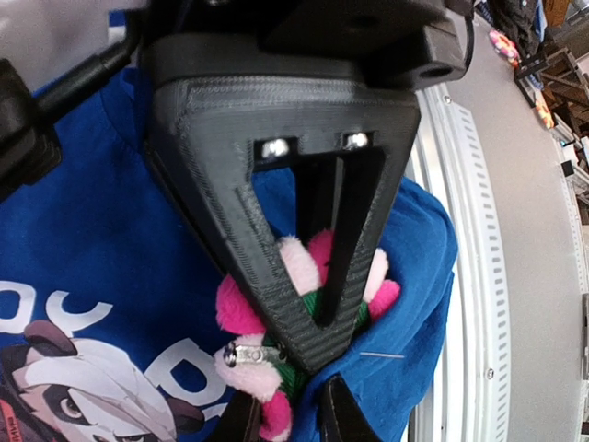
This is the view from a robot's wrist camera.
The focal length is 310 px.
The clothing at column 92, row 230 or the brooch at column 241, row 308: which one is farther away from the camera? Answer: The clothing.
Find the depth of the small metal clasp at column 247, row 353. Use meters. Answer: Approx. 0.072 m.
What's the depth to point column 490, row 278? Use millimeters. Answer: Approx. 252 mm.
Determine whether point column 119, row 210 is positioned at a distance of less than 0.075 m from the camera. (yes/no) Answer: No.
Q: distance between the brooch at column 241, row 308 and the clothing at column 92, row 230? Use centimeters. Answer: Approx. 10.1 cm.
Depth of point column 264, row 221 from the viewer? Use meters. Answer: Approx. 0.062 m.
